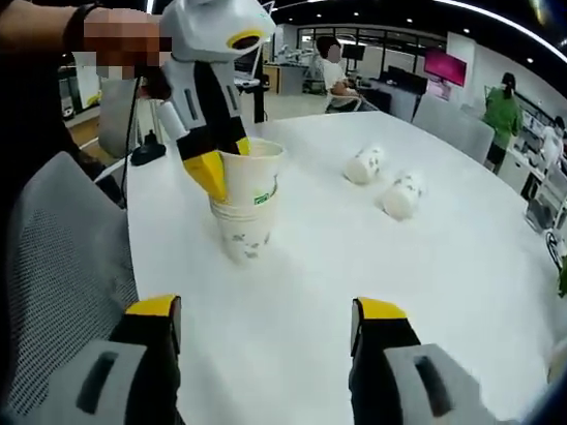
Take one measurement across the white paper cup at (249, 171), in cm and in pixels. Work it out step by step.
Physical span ≈ 5.1 cm
Endpoints: (224, 175), (279, 168)
Span in the image = √((279 − 224)² + (175 − 168)²) = 55 px
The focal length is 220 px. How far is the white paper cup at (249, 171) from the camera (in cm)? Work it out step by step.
Depth = focal length × physical span / span in the image = 220 × 5.1 / 55 = 20.4 cm
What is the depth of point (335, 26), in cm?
440.0
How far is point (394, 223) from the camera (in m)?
0.325
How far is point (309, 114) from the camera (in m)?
3.442
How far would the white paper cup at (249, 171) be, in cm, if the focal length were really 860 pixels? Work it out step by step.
Depth = focal length × physical span / span in the image = 860 × 5.1 / 55 = 79.7 cm
